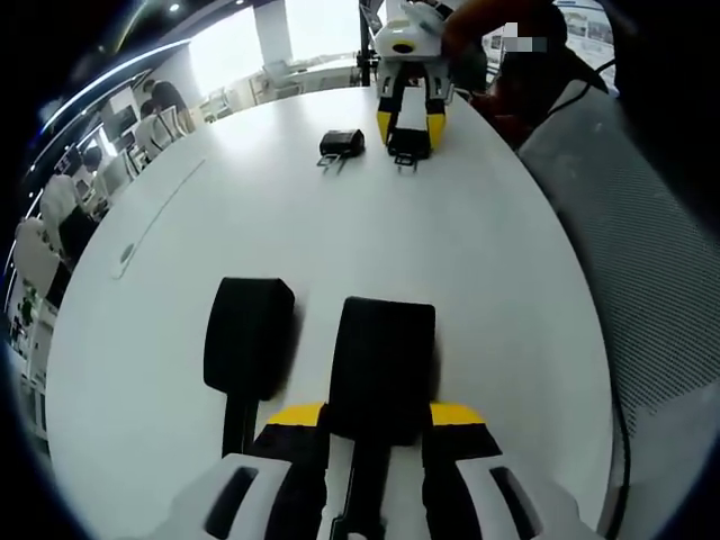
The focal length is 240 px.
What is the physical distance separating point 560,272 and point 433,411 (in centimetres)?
17.1

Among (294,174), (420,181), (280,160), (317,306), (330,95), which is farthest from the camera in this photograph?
(330,95)

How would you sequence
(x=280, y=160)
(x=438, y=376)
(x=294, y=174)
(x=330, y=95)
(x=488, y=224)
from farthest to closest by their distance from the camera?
(x=330, y=95) → (x=280, y=160) → (x=294, y=174) → (x=488, y=224) → (x=438, y=376)

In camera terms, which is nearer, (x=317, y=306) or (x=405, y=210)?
(x=317, y=306)

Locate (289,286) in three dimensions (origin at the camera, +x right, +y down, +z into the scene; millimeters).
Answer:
(-61, -2, 171)

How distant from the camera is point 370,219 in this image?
201 mm

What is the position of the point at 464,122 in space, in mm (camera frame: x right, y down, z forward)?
(170, -307, 337)

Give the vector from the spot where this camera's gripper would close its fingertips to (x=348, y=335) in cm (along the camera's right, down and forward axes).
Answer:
(-1.5, -3.6, -0.2)

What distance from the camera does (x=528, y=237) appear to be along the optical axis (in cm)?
18.4

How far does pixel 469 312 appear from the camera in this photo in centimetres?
15.2

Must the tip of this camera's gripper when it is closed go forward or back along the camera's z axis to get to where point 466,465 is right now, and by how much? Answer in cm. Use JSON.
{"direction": "back", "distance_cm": 6.3}

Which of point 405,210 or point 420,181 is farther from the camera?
point 420,181

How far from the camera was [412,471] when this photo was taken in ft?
0.339

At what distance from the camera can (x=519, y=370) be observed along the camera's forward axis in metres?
0.127

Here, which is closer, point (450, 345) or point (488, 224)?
point (450, 345)

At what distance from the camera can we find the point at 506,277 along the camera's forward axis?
164 mm

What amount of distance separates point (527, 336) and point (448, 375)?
0.065 meters

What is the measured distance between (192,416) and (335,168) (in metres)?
0.285

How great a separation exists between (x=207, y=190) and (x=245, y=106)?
149.89 inches

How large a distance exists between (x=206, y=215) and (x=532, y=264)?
355 millimetres

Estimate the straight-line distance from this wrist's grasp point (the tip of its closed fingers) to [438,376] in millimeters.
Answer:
40

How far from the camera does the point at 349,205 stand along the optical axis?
21.4cm

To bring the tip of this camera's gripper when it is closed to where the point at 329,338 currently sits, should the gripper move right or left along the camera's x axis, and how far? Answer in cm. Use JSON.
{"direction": "left", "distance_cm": 3.1}

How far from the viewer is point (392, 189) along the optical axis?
0.223 meters

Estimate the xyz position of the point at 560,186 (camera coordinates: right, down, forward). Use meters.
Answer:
(0.235, -0.128, 0.207)

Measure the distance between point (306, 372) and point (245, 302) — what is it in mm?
58

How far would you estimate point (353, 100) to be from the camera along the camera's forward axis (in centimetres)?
43.4
